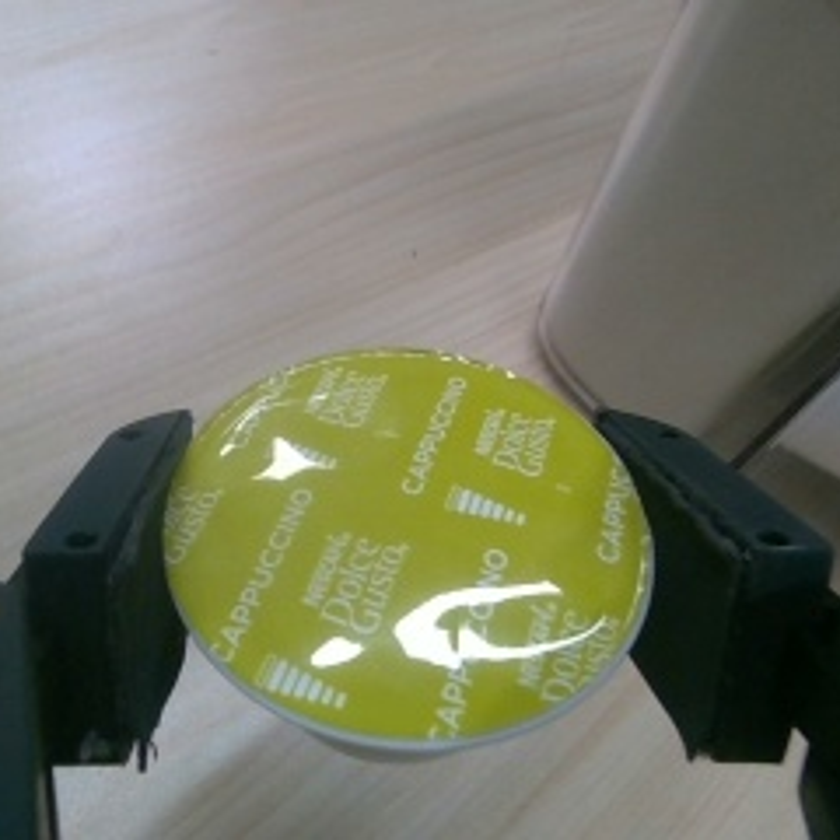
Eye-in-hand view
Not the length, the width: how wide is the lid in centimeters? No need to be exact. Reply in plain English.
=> roughly 5 centimeters
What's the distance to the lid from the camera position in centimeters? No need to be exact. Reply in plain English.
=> Looks like 8 centimeters.
